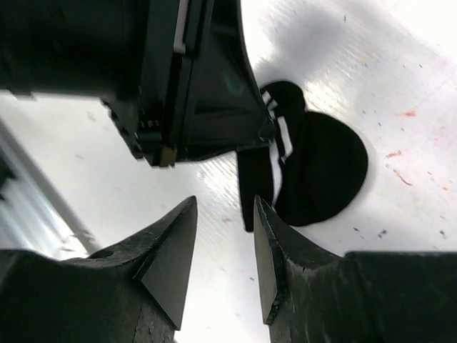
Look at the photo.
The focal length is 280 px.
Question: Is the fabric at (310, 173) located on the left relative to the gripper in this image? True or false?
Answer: false

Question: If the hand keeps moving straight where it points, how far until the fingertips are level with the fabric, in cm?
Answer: 4.1

